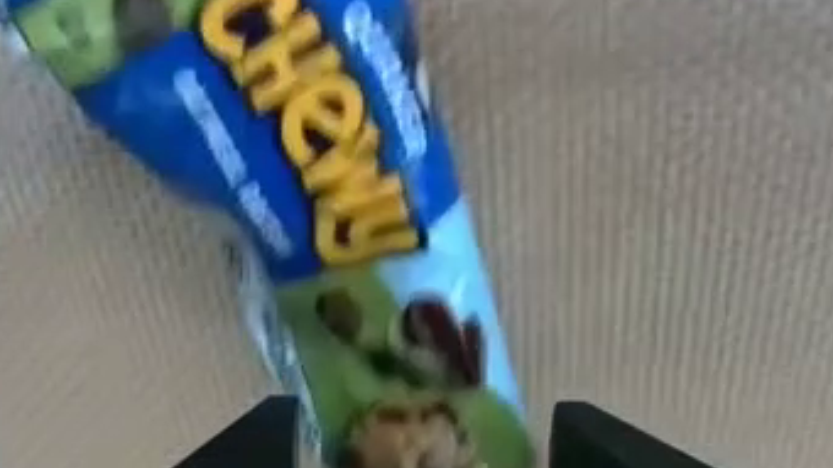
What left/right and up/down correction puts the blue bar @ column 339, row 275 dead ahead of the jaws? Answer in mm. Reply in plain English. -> You'd go 13 mm to the left and 27 mm up.
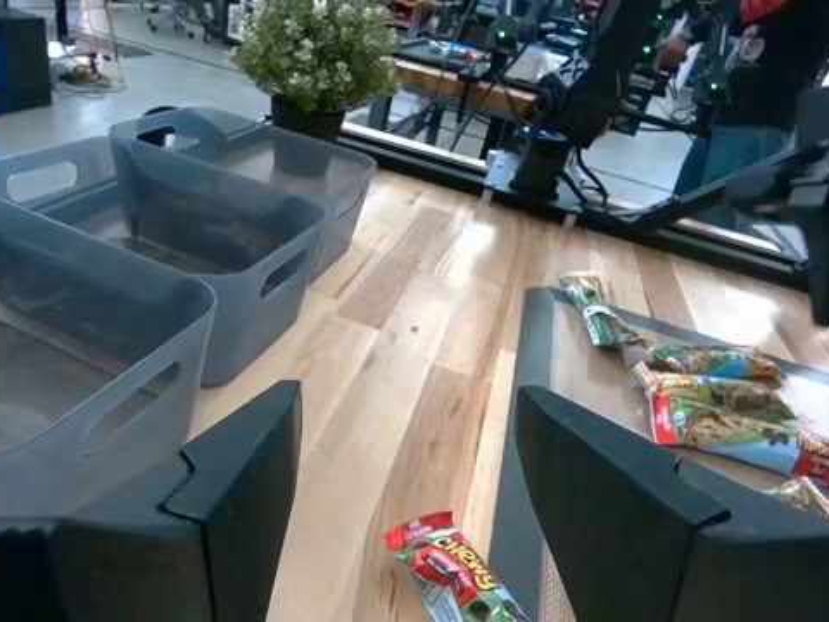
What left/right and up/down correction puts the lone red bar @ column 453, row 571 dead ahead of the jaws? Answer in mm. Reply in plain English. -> You'd go 24 mm to the right and 122 mm down.
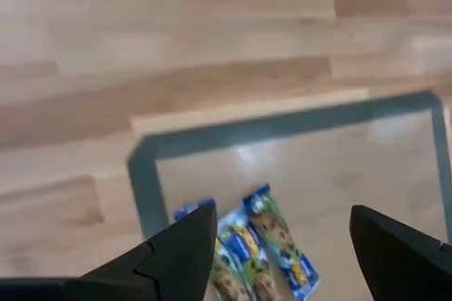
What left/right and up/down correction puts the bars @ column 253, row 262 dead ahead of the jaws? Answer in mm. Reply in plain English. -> You'd go 20 mm to the left and 140 mm down.
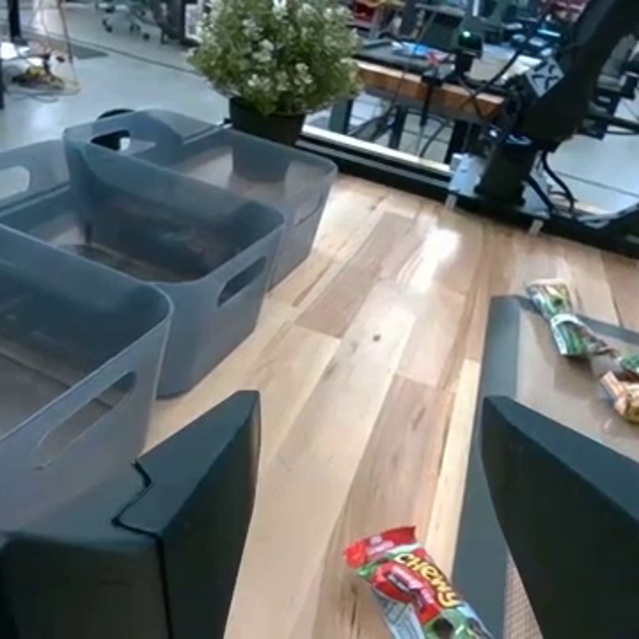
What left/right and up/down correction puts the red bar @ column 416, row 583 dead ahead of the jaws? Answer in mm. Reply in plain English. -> You'd go 24 mm to the right and 122 mm down.
